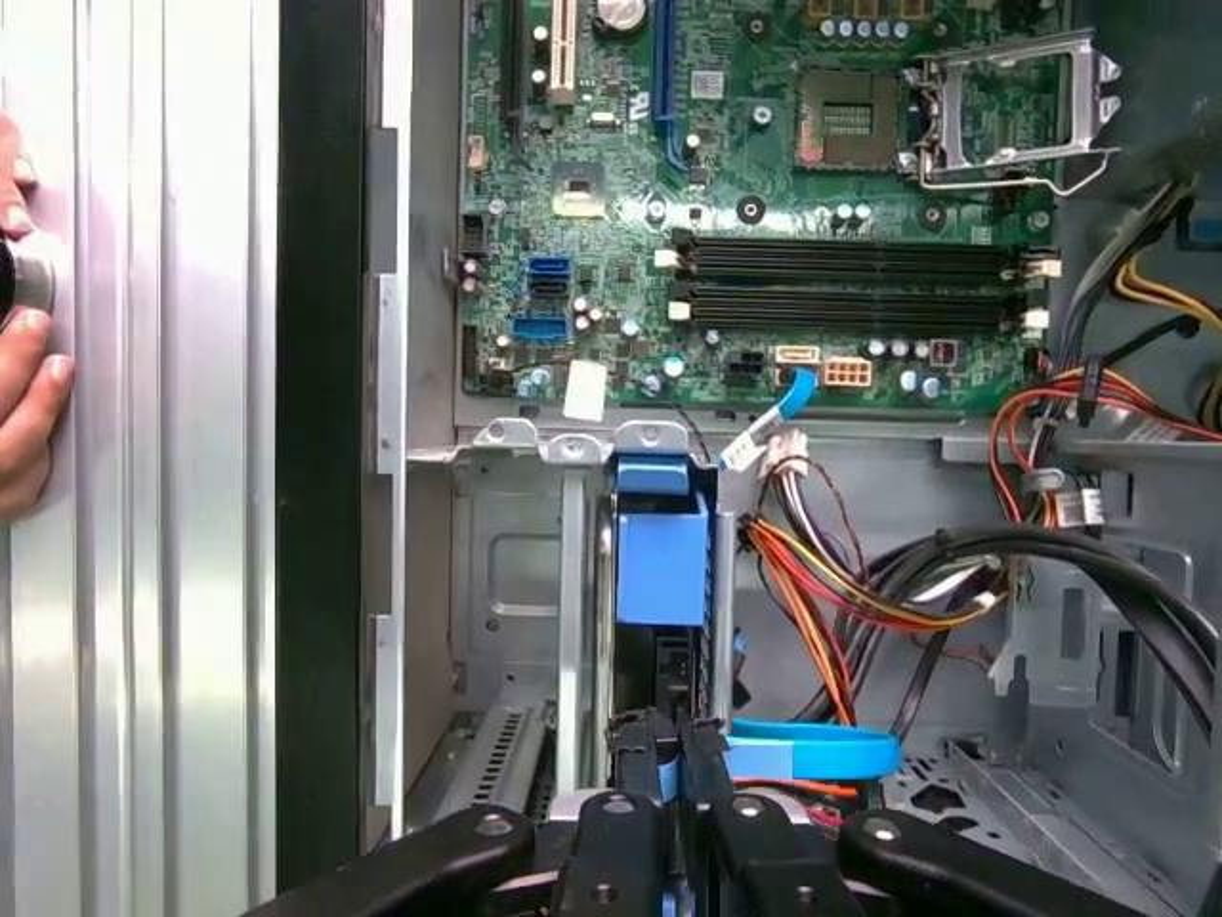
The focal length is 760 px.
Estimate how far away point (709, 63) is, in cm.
31.4
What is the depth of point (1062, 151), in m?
0.290
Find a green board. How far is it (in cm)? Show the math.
Pixel: (732, 71)
Endpoints: (462, 199), (1052, 208)
Apparent size = √((1052 - 462)² + (208 - 199)²) = 590 px
True size ≈ 24.7 cm
Distance from the camera = focal length × true size / apparent size = 760 × 24.7 / 590 = 31.8 cm
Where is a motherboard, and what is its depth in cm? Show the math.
Pixel: (701, 218)
Endpoints: (462, 194), (1054, 208)
Apparent size = √((1054 - 462)² + (208 - 194)²) = 592 px
True size ≈ 24.8 cm
Distance from the camera = focal length × true size / apparent size = 760 × 24.8 / 592 = 31.8 cm
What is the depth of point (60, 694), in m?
0.346
